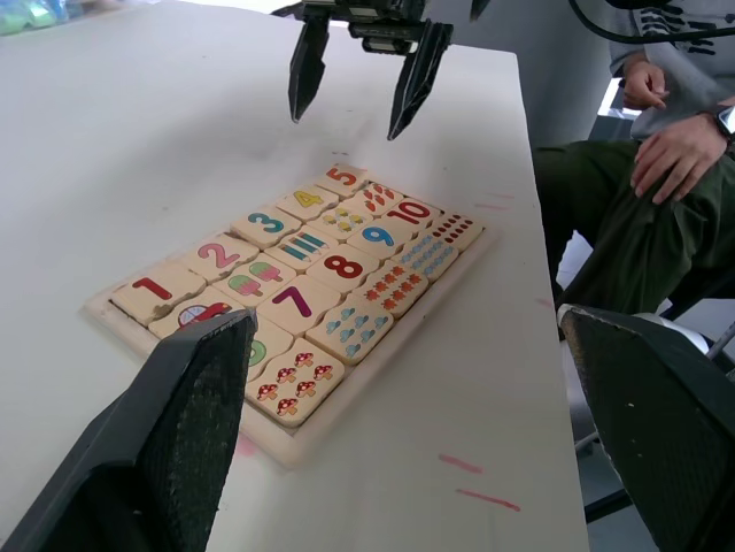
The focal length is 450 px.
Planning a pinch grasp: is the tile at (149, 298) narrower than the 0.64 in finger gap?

nope

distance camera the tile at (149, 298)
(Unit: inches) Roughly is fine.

approximately 8 in

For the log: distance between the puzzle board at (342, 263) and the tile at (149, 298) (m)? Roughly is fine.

approximately 0.10 m

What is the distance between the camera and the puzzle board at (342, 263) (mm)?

approximately 248 mm

